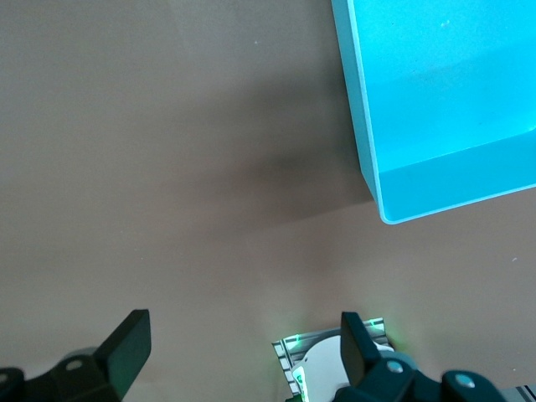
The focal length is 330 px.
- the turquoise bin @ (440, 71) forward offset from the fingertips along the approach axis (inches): 9
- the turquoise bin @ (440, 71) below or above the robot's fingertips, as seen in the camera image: above
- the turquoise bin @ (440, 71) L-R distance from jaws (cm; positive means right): +20
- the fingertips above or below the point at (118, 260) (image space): below
